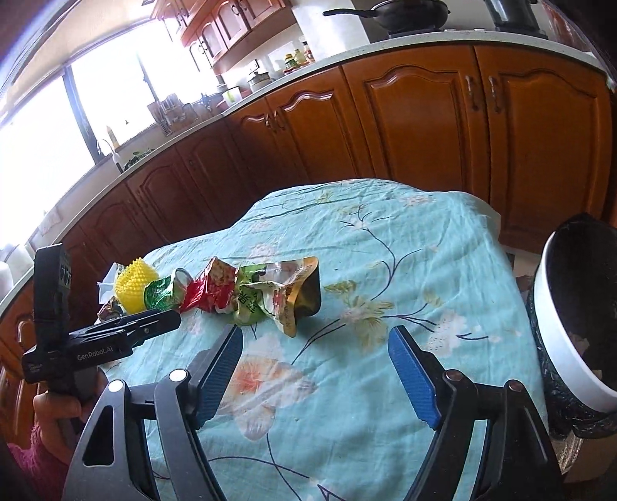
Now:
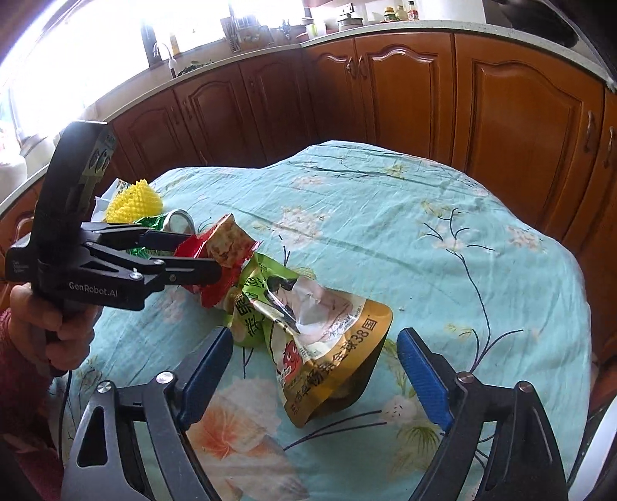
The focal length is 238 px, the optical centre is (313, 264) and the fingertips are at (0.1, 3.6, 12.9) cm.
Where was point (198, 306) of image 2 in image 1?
[213, 318]
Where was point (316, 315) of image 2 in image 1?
[282, 278]
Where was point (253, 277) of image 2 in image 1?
[244, 280]
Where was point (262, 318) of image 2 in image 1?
[255, 298]
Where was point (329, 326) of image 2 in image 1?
[289, 278]
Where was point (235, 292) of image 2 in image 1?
[235, 296]
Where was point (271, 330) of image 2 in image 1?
[262, 298]
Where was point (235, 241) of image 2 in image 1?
[224, 269]
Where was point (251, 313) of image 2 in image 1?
[248, 300]
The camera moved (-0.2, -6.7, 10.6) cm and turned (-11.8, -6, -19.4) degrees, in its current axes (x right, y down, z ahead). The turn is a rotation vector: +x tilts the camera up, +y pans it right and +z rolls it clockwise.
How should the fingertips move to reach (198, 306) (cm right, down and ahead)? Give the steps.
Same point in image 1: (213, 318)
Lens distortion: small
Corrected for the turn = (213, 318) rotated by (11.8, 6, 19.4) degrees = (238, 238)
Parallax in y = 238 - 306 = -68 px
Pixels from centre = 238 - 264 = -26 px
Depth = (focal length × move down - pixels from centre × move ahead) / parallax = (238 × (-6.7) - (-26) × 10.6) / (-68) = (-1594.6 - (-275.6)) / (-68) = -1319 / (-68) = 19.4 cm
Right of the camera ≈ -10.4 cm
Down from the camera ≈ 3.7 cm
From the fingertips = (right, down, depth) - fingertips = (-10.4, 3.7, 19.4) - (0.1, 3.6, 12.9) = (-10.5, 0.1, 6.5) cm
Between the fingers? no
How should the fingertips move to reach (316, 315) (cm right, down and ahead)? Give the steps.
Same point in image 1: (282, 278)
Lens distortion: small
Corrected for the turn = (282, 278) rotated by (11.8, 6, 19.4) degrees = (312, 223)
Parallax in y = 223 - 315 = -92 px
Pixels from centre = 223 - 264 = -41 px
Depth = (focal length × move down - pixels from centre × move ahead) / parallax = (238 × (-6.7) - (-41) × 10.6) / (-92) = (-1594.6 - (-434.6)) / (-92) = -1160 / (-92) = 12.6 cm
Right of the camera = (x - centre x) × depth / focal length = (316 - 313) × 12.6 / 238 = 0.2 cm
Down from the camera = (y - centre y) × depth / focal length = (315 - 264) × 12.6 / 238 = 2.7 cm
From the fingertips = (right, down, depth) - fingertips = (0.2, 2.7, 12.6) - (0.1, 3.6, 12.9) = (0.1, -0.9, -0.3) cm
Between the fingers? yes
